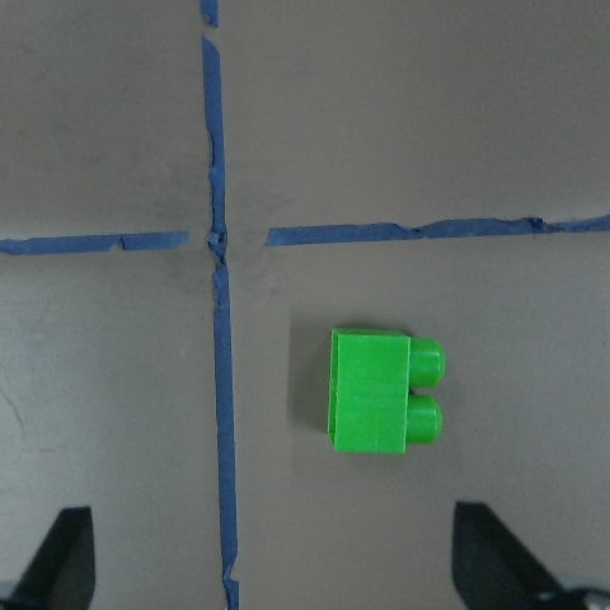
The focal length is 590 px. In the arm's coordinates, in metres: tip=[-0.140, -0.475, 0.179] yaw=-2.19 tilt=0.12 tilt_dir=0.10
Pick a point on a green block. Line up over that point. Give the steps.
Green block: pixel (383, 393)
Spot straight below the gripper: (272, 401)
Error right in the picture ≈ 0.058 m
Error up in the picture ≈ 0.010 m
Picture right, in the arm's axes = (cos(yaw), sin(yaw)) = (cos(-2.19), sin(-2.19)) = (-0.580, -0.814)
Picture up, in the arm's axes = (-sin(yaw), cos(yaw)) = (0.814, -0.580)
Move = error right × picture right + error up × picture up = 0.058 × (-0.580, -0.814) + 0.010 × (0.814, -0.580) = (-0.025, -0.053) m
New position = tip + move = (-0.140, -0.475) + (-0.025, -0.053) = (-0.165, -0.528) m
Length of the move = √((-0.025)² + (-0.053)²) = 0.059 m
Lined up to begin with (within 0.02 m)? 0.059 ≥ 0.02, so no
